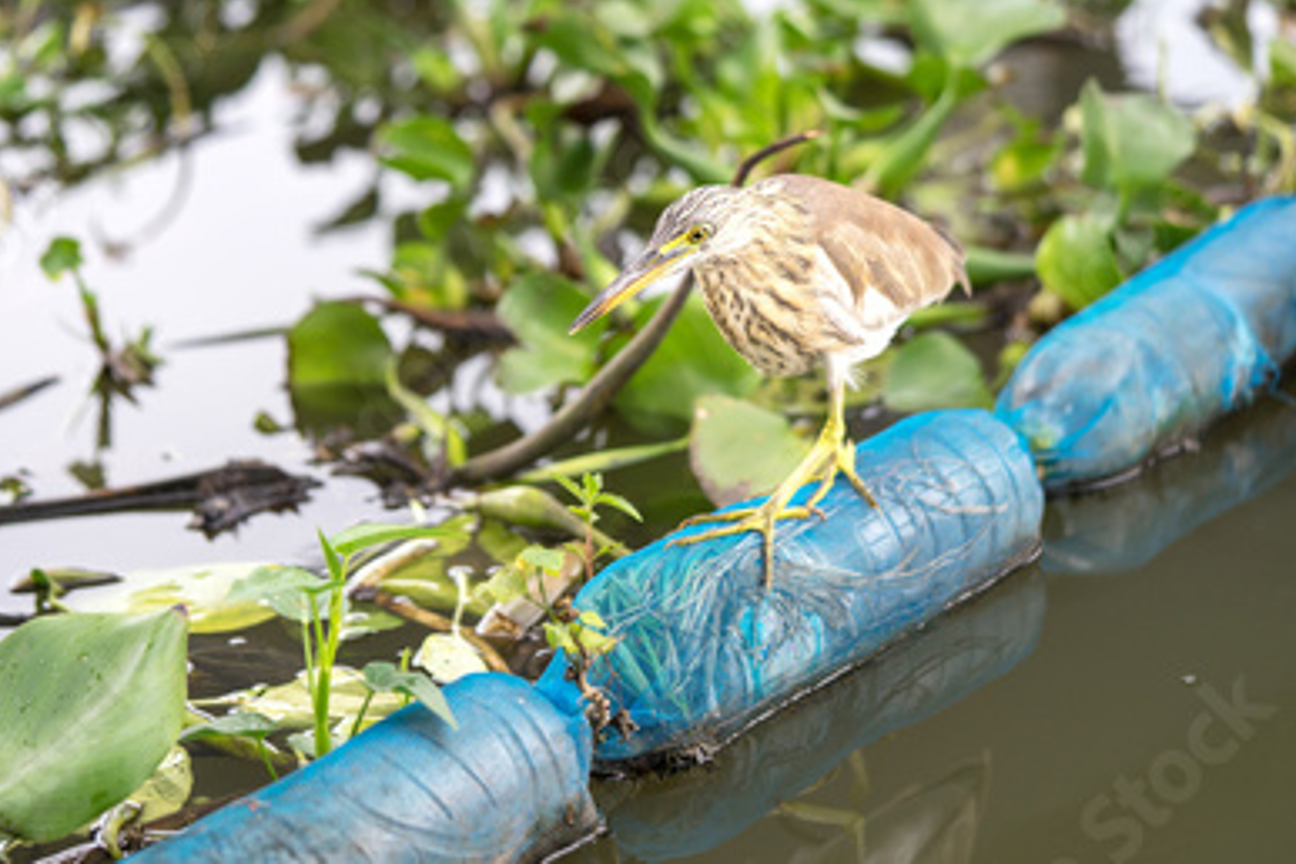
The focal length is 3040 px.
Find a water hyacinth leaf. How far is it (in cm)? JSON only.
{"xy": [65, 721], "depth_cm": 140.7}
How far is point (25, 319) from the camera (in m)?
2.19
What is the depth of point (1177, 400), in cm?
180.6
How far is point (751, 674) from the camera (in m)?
1.55
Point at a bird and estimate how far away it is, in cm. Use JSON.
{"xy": [795, 303], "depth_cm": 154.0}
